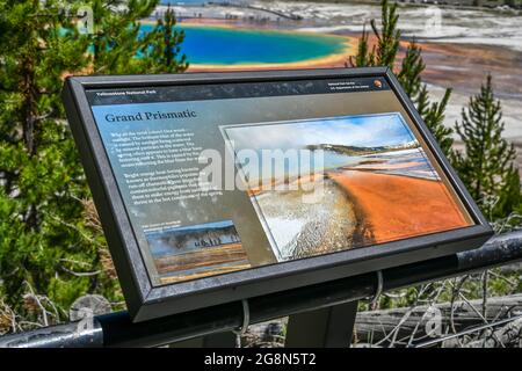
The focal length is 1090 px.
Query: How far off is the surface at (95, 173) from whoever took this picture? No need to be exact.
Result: Around 223 cm.
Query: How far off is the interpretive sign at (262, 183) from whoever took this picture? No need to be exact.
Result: Around 237 cm.
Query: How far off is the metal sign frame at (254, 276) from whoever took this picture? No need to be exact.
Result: Around 224 cm.
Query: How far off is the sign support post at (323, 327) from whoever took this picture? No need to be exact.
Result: Around 264 cm.
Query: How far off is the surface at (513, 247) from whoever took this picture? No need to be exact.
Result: Around 269 cm.
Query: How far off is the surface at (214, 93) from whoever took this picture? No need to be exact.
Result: Around 247 cm.
